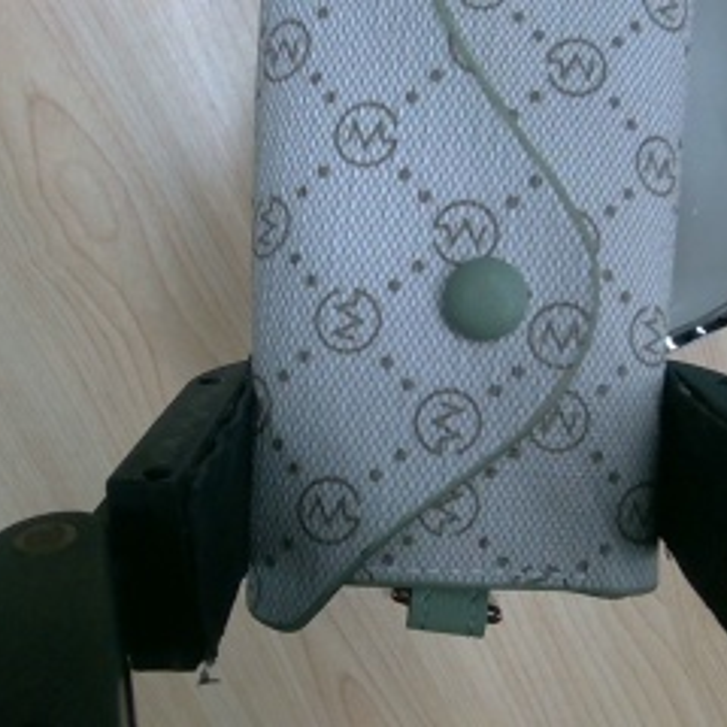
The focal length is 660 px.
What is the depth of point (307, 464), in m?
0.086
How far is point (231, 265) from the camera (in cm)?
21.0
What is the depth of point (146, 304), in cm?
20.4
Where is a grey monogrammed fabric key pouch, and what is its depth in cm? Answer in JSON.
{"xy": [468, 119], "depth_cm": 8.3}
